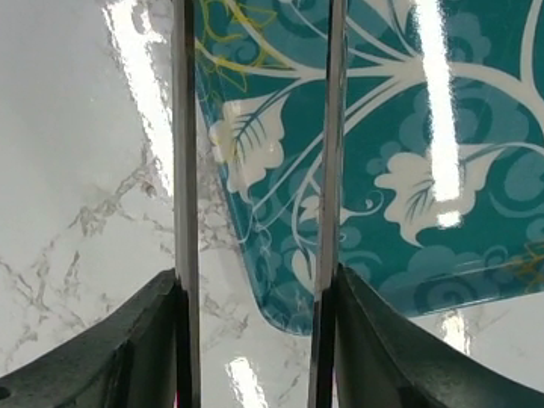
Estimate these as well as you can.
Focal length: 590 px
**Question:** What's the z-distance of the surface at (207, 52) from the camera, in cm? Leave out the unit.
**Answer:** 22.1

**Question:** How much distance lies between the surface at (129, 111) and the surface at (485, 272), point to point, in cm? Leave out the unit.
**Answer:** 17.2

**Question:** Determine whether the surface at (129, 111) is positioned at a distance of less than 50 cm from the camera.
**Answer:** yes

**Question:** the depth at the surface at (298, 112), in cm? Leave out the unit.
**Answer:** 23.4

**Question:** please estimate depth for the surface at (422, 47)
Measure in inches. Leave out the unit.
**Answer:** 8.9

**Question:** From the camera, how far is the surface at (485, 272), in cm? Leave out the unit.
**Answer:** 27.1

